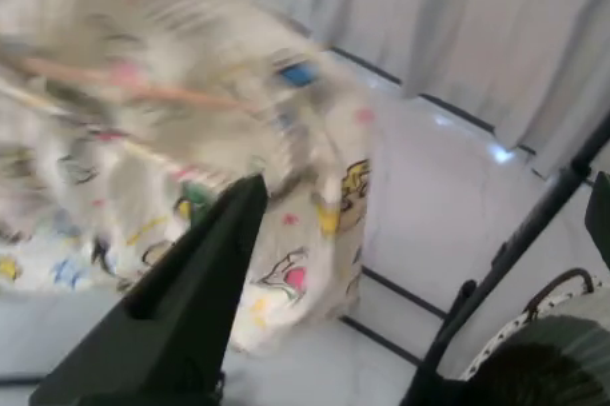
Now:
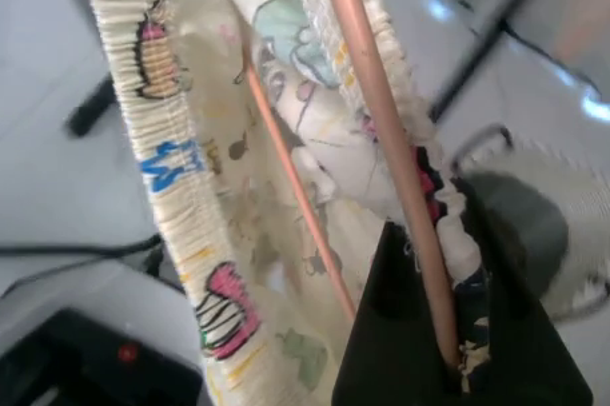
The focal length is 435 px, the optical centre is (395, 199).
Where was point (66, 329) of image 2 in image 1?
out of view
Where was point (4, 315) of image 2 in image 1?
out of view
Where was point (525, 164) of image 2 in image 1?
[607, 307]
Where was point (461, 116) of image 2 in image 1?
[528, 254]
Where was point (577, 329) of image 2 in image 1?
out of view
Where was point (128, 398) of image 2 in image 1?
out of view
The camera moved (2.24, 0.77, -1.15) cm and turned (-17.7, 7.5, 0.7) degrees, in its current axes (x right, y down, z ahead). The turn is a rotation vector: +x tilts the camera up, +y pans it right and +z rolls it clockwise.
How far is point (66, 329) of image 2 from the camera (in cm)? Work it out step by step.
Same point in image 1: out of view, so can't triangulate
Depth ≈ 72.0 cm
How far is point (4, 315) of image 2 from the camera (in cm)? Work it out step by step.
Same point in image 1: out of view, so can't triangulate
Depth ≈ 69.0 cm
